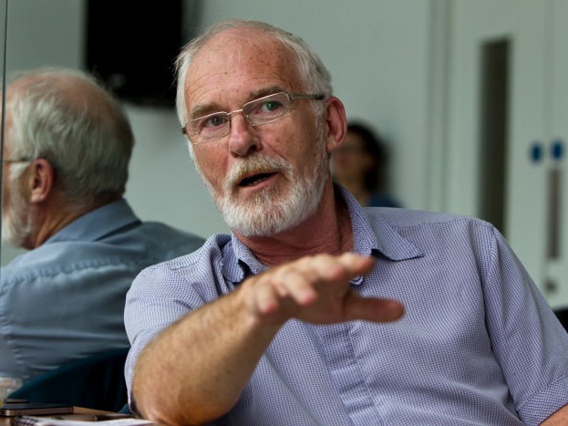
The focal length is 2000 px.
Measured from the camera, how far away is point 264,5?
1188cm

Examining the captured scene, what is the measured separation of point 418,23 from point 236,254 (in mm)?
6530

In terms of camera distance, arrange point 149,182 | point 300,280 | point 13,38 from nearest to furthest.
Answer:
point 300,280
point 13,38
point 149,182

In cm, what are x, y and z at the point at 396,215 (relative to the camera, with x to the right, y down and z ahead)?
(23, 1, 412)

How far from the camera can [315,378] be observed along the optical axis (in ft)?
11.4

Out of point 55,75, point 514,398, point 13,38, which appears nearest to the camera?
point 514,398

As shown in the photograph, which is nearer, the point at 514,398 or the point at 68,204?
the point at 514,398

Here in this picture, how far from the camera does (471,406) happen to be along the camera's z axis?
353 cm

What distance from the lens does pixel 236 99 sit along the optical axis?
391 centimetres

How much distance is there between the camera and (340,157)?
35.1 feet

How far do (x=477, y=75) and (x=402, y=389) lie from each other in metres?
6.69

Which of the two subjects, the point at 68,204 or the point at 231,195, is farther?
the point at 68,204

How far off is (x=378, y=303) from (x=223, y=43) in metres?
1.75

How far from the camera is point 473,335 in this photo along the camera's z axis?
3.63 metres

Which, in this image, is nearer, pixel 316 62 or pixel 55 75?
pixel 316 62

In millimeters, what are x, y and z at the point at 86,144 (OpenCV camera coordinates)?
(-526, -182, 5325)

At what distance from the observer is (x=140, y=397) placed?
2993 millimetres

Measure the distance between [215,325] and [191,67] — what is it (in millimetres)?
1493

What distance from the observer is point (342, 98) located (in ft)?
36.2

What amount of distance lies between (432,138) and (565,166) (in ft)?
3.44

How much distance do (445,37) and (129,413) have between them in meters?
6.94

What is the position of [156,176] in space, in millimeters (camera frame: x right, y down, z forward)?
(-817, -233, 12823)

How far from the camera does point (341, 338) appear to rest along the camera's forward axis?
140 inches
